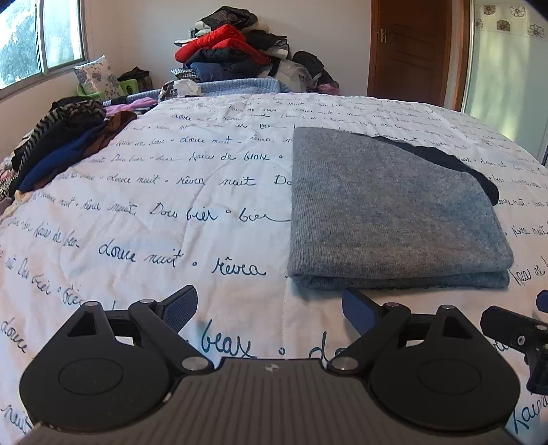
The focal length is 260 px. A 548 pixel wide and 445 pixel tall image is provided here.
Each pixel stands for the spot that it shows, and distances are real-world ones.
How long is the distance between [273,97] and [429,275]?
26.45 inches

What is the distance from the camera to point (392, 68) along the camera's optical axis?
1957 millimetres

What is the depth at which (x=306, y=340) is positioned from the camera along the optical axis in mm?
156

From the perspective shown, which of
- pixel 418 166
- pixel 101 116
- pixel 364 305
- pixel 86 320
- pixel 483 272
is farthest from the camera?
pixel 101 116

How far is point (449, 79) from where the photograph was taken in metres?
1.85

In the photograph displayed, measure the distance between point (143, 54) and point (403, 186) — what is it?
3.03 meters

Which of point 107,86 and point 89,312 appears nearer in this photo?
point 89,312

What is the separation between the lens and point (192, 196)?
288mm

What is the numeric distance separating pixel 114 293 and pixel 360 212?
0.712 ft

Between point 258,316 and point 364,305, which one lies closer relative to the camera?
point 364,305

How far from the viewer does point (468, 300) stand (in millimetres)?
157

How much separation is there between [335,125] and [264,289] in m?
0.39

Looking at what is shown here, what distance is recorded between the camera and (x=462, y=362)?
1.94 inches

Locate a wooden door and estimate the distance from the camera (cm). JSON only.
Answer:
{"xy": [411, 48], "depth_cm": 176.9}

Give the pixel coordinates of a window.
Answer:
(38, 38)

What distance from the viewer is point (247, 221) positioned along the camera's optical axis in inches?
9.77

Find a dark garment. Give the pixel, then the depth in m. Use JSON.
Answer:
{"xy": [445, 161], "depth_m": 0.252}

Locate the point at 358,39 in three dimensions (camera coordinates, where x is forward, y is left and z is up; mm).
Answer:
(1847, -850, 1839)

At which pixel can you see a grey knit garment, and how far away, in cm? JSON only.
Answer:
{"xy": [387, 212], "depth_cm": 20.0}

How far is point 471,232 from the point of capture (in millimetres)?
183

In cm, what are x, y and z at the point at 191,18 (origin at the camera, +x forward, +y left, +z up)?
(180.6, 78.7, 212.3)
